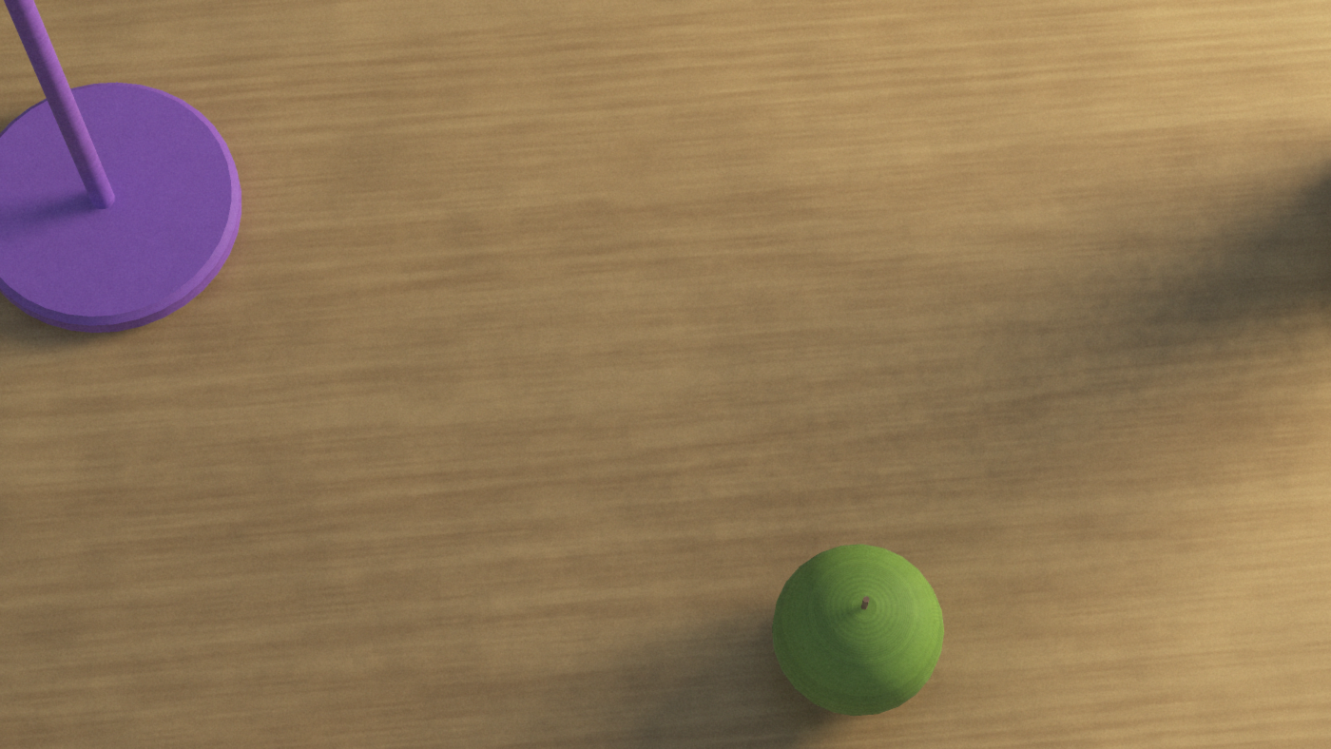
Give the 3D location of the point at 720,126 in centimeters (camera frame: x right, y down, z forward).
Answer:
(2.5, -11.2, 119.5)

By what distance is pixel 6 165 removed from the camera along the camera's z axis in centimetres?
116.8

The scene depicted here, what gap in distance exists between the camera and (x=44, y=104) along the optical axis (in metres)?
1.180

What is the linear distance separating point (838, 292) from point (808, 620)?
0.588ft

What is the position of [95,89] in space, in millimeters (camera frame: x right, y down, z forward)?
(-255, -128, 1183)

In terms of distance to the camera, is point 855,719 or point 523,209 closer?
point 855,719

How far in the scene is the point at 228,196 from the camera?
45.81 inches

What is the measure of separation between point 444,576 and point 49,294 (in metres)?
0.214

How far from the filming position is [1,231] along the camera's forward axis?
115.6cm

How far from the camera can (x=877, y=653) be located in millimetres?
1041

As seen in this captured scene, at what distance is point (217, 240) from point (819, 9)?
0.972ft

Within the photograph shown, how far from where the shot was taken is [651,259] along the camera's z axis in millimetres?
1170

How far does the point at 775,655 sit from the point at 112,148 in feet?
1.215

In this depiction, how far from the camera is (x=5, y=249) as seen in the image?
1153mm

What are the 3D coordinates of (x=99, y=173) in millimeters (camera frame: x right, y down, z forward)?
(-243, -86, 1133)

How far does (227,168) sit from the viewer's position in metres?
1.169

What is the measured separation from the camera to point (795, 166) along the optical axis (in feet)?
3.898

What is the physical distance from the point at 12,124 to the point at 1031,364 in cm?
46.4

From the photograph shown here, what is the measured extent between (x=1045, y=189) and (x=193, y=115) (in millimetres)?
383

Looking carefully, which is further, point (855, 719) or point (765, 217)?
point (765, 217)
